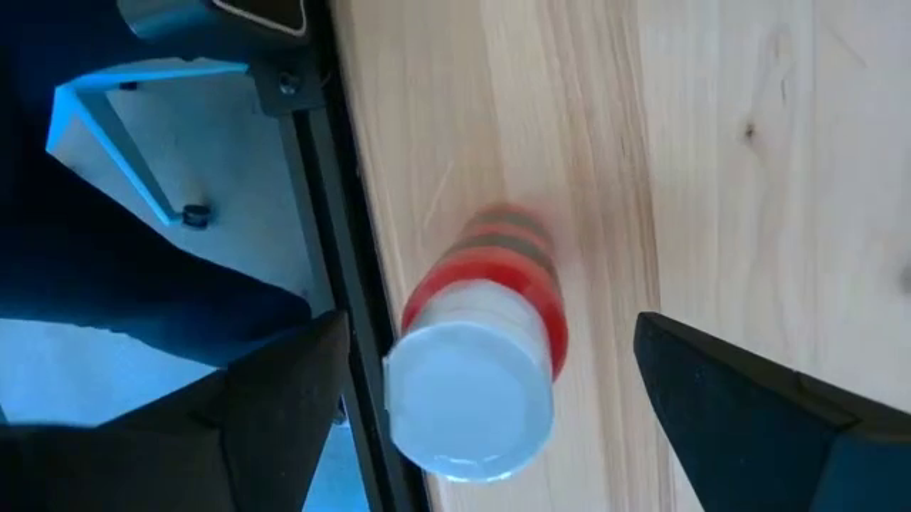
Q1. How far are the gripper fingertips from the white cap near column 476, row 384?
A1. Close to 43 millimetres.

